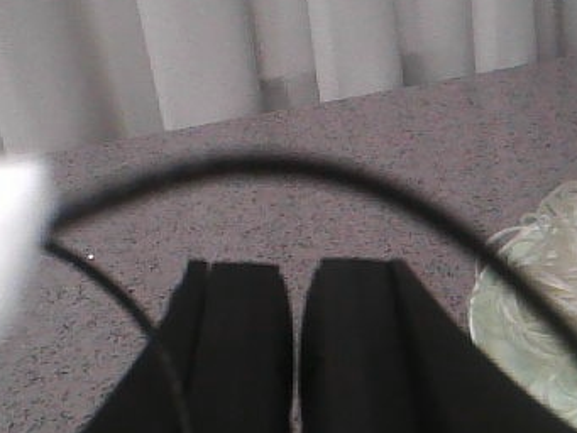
Which of pixel (134, 78) and pixel (129, 224) is the camera farther from?
(a) pixel (134, 78)
(b) pixel (129, 224)

a

Find the distance between pixel (454, 251) and pixel (457, 403).
(a) 264 mm
(b) 385 mm
(c) 562 mm
(d) 820 mm

b

Pixel (229, 39) vs pixel (457, 403): how much deeper into the scene is the first?
(a) 1174 mm
(b) 578 mm

b

Pixel (403, 156) is further than pixel (454, 251) by how much?
(a) 54 mm
(b) 108 mm

b

camera to pixel (58, 328) distance pls
(a) 887 mm
(b) 464 mm

b

Please determine how far apart pixel (134, 78) and pixel (58, 328) are.
(a) 295 mm
(b) 462 mm

a

